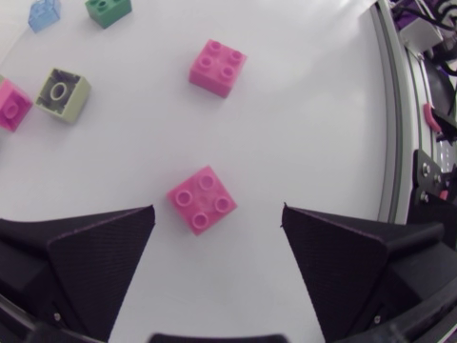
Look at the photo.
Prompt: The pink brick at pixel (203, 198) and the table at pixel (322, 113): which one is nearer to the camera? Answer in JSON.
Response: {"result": "pink brick"}

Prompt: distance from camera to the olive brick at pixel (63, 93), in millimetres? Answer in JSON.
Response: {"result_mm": 114}

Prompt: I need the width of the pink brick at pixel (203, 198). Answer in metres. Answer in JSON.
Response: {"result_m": 0.031}

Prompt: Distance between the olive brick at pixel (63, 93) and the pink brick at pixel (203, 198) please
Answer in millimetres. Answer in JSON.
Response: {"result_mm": 117}

